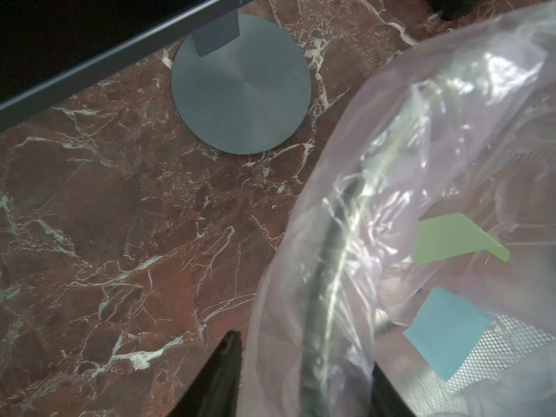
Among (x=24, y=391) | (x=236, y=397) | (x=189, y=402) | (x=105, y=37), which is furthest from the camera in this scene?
(x=24, y=391)

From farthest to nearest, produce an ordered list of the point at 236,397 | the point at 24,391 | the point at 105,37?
1. the point at 24,391
2. the point at 105,37
3. the point at 236,397

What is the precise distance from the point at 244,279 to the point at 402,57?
0.963 feet

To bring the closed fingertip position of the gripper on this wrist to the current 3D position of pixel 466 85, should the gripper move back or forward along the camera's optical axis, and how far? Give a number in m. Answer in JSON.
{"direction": "back", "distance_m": 0.023}

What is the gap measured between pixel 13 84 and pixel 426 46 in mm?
214

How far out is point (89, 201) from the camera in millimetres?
322

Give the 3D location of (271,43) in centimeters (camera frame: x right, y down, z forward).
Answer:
(-0.9, -22.8, 34.4)

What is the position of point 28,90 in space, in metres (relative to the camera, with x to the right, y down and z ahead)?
(-0.150, -0.067, 0.147)

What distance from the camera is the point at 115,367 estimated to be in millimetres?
305

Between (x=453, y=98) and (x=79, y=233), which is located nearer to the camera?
(x=453, y=98)

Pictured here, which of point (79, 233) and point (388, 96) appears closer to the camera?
point (388, 96)

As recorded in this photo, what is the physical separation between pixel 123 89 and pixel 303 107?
257mm

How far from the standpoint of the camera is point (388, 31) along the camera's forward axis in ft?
1.223

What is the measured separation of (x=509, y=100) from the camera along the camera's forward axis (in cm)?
8.0

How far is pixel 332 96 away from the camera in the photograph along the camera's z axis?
357 mm

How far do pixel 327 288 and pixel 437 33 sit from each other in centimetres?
50.4

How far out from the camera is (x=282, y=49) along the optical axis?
344 millimetres

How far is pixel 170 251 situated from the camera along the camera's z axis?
0.322m

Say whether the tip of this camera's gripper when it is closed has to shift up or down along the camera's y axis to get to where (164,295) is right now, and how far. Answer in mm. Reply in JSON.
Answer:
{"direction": "down", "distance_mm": 58}

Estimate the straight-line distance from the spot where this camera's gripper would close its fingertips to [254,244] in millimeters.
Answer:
236

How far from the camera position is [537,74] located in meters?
0.080

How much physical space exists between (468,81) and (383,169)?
0.141 ft

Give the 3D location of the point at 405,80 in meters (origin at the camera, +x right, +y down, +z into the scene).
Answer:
(0.040, -0.038, 0.071)

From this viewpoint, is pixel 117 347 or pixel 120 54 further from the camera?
pixel 117 347

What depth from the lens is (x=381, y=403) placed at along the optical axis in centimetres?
5.9

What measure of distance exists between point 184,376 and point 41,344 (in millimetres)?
178

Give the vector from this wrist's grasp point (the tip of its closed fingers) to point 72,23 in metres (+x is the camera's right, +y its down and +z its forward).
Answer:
(-0.115, -0.143, 0.034)
